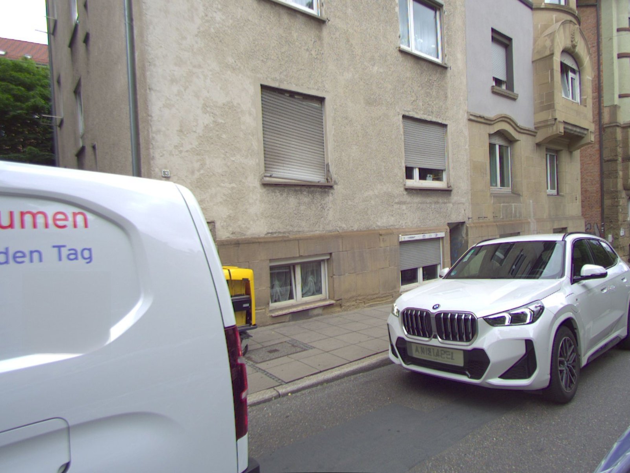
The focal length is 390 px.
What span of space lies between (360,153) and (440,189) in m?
2.92

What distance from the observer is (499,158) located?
41.0ft

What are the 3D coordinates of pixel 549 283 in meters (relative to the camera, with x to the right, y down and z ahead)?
(2.37, 0.45, 3.83)

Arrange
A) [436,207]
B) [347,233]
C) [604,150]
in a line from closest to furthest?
[347,233]
[436,207]
[604,150]

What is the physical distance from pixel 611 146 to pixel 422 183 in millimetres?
16026

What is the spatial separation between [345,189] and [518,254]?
3597 mm

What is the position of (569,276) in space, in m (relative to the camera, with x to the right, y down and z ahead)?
(2.74, 0.42, 4.08)

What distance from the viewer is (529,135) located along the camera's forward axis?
13259 millimetres

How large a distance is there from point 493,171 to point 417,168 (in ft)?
14.9

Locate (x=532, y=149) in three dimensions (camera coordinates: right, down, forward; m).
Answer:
(7.67, -2.91, 13.36)

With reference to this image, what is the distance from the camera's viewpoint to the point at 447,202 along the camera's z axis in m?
10.2

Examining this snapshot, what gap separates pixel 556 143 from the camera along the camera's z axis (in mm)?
14598

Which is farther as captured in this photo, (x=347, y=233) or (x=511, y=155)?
(x=511, y=155)

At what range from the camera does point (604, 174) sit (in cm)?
1978

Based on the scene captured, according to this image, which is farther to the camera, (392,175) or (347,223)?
(392,175)

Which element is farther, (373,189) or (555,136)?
(555,136)

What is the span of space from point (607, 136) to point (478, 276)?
20.5 m

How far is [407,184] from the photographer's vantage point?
932 cm

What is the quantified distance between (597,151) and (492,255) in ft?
63.1

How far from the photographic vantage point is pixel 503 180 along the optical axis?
13.4 m

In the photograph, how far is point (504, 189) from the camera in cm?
1267

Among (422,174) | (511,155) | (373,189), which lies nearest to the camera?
(373,189)

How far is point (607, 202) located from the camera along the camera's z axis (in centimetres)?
1965
